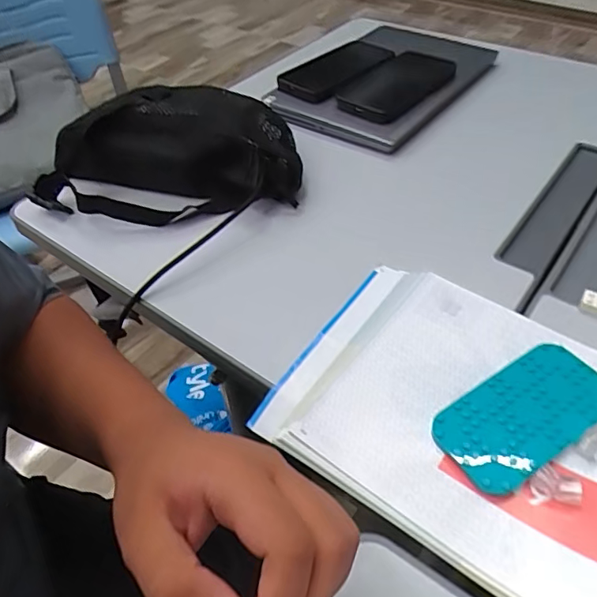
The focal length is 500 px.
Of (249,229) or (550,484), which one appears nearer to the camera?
(550,484)

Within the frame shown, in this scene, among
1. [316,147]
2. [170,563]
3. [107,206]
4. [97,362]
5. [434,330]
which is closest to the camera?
[170,563]

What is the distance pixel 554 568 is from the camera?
0.272 m

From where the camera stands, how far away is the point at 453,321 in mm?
397

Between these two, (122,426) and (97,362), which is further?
(97,362)

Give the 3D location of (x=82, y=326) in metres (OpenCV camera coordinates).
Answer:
(-0.164, 0.021, 0.382)

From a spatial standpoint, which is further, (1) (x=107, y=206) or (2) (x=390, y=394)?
(1) (x=107, y=206)

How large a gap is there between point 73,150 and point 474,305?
1.451ft

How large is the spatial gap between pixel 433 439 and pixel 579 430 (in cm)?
9.0

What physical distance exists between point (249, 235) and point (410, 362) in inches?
8.20

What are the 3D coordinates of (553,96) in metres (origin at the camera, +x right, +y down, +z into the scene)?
(0.376, -0.298, 0.743)

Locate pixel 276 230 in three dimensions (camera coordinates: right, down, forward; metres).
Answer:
(-0.021, -0.066, 0.493)

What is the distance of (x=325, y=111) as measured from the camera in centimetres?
60.2

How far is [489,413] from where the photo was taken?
329mm

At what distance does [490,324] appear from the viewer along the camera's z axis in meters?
0.390

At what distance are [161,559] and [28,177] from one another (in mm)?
1025

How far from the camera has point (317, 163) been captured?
2.159 feet

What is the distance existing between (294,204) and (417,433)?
0.868ft

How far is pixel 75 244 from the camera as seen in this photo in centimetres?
51.5

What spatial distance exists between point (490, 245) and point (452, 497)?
83.4 centimetres

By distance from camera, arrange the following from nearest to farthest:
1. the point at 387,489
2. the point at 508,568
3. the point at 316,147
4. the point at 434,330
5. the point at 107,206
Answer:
the point at 508,568
the point at 387,489
the point at 434,330
the point at 107,206
the point at 316,147

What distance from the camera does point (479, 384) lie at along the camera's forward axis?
0.350 metres

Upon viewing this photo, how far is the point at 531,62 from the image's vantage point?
2.252 ft
